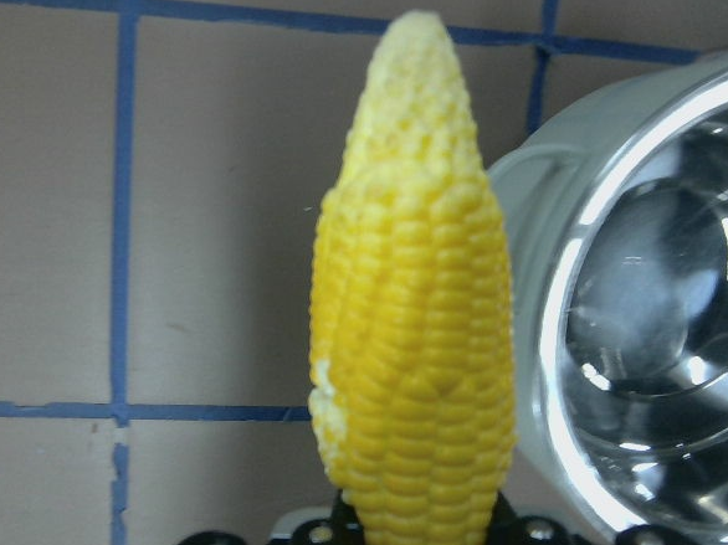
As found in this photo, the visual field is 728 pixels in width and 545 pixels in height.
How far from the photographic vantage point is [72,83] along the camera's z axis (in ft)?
1.081

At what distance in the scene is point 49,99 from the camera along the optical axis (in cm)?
32.9

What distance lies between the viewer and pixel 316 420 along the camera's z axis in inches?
4.99

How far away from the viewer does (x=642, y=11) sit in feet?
1.177

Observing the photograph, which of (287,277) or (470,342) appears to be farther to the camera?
(287,277)

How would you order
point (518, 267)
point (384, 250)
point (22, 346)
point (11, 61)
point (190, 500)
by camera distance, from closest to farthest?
point (384, 250) → point (518, 267) → point (11, 61) → point (22, 346) → point (190, 500)

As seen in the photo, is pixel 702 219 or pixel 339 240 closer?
pixel 339 240

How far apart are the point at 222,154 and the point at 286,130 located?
40 mm

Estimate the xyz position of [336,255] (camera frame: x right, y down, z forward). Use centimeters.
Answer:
(-0.6, -0.4, 11.8)

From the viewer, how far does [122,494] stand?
0.368m

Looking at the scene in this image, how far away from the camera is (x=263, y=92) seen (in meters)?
0.341

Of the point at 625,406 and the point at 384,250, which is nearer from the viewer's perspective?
the point at 384,250

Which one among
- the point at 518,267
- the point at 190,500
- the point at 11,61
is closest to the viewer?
the point at 518,267

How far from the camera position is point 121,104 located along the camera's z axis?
0.334 meters

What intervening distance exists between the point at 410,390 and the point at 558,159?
0.600ft

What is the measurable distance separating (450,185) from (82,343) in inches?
12.28

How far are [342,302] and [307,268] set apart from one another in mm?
245

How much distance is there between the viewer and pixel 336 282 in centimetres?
11.8

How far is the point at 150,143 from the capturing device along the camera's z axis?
1.111 ft

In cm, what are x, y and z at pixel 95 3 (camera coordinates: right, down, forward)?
(-15.1, -15.1, 32.4)

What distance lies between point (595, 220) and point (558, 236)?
0.050 feet

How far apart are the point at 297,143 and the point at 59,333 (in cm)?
18.5

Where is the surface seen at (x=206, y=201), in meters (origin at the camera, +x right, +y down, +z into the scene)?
(-0.094, -0.043, 0.347)
